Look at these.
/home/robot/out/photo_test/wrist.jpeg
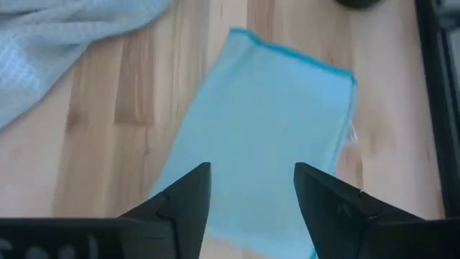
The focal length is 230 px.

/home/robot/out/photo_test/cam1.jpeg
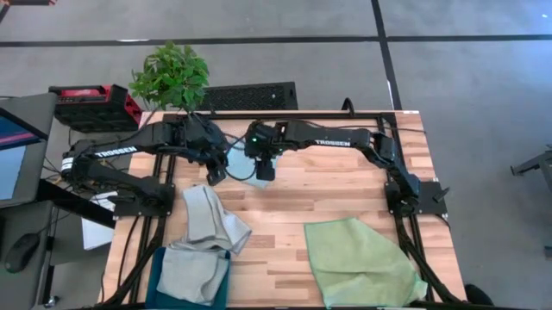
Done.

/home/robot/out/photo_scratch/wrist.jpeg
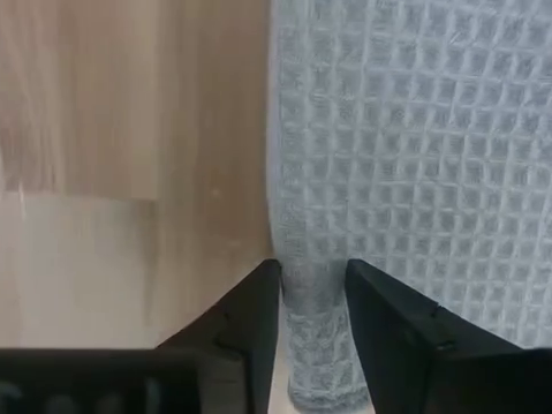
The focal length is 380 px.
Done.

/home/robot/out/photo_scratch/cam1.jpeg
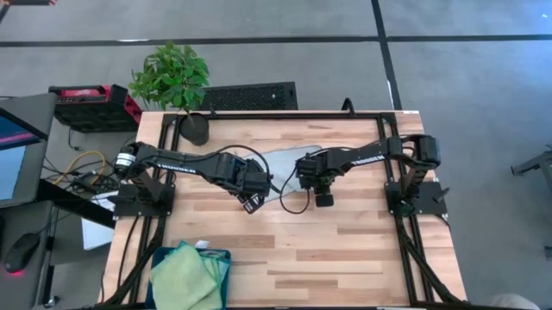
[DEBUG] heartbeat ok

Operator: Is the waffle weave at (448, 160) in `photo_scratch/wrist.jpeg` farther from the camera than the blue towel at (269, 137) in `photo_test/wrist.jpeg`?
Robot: No.
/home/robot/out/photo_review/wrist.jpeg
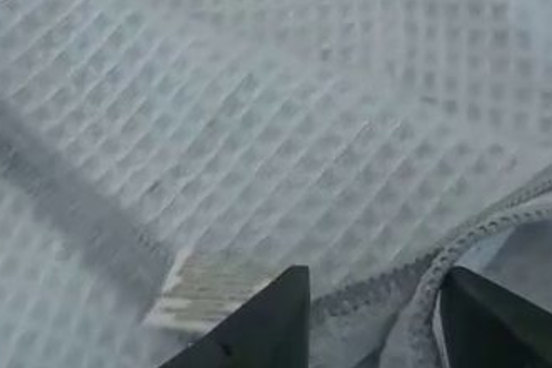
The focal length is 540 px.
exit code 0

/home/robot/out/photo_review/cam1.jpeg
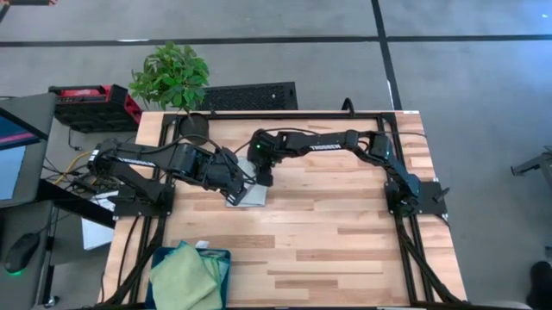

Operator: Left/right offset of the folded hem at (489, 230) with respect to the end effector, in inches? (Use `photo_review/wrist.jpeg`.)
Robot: Right by 1 in.
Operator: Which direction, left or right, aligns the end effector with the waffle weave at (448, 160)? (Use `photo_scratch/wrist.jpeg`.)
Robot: Right.
